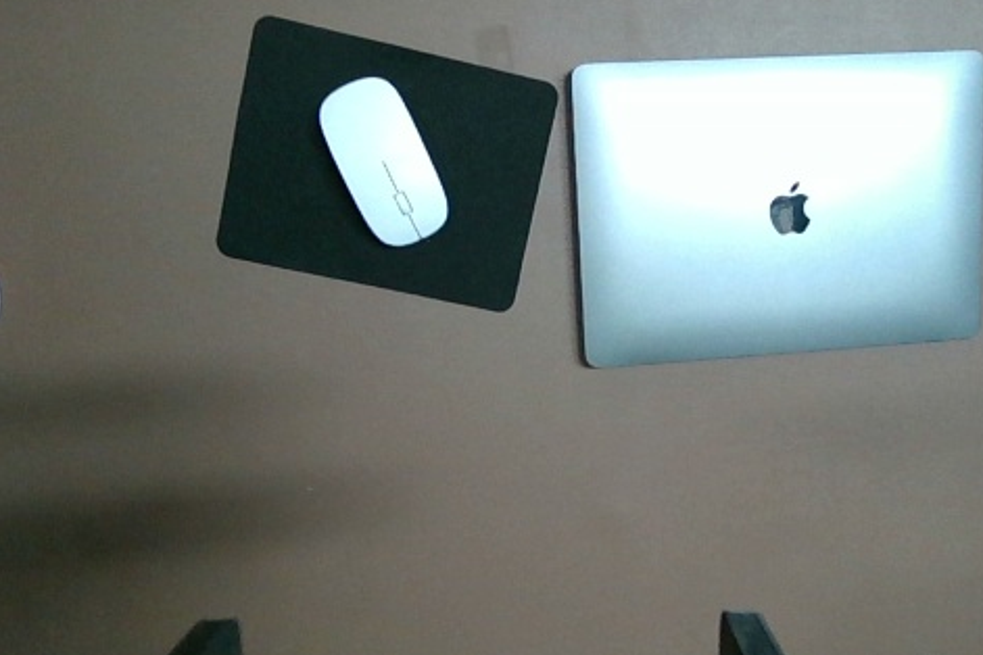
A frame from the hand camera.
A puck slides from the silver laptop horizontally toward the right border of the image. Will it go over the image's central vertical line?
no
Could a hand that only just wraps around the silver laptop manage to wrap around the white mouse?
yes
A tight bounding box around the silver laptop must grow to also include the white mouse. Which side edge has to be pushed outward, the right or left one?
left
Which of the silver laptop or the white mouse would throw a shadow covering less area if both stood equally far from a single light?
the white mouse
